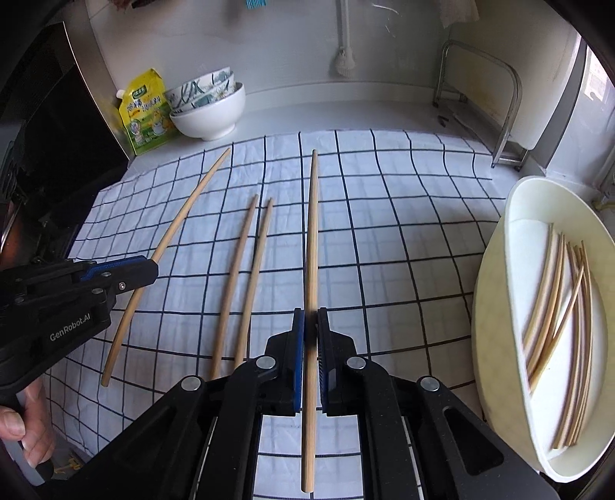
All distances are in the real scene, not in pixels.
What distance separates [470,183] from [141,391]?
44.0cm

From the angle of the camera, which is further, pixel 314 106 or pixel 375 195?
pixel 314 106

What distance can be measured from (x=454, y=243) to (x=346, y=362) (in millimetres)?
189

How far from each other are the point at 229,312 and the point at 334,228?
0.124 metres

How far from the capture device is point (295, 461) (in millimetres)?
127

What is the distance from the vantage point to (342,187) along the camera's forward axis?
0.825 ft

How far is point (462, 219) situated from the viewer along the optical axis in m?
0.215

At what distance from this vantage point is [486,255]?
0.499ft

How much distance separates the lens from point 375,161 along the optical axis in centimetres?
26.7

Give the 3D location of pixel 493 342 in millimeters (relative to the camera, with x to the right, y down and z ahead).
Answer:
(114, 50, 107)

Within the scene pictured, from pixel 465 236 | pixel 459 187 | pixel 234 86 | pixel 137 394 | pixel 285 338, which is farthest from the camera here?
pixel 234 86

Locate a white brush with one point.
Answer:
[344,58]

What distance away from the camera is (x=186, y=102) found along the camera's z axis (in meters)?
0.255

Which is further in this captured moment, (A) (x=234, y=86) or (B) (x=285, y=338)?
(A) (x=234, y=86)

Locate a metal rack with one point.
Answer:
(515, 99)

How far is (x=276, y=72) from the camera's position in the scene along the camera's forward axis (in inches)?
13.20

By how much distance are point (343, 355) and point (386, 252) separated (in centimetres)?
14.2

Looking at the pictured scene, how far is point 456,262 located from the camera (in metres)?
0.193

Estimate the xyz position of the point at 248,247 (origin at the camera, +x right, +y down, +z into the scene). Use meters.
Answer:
(-0.058, -0.015, 0.224)

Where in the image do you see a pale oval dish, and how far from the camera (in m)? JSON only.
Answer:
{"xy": [496, 308], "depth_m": 0.109}
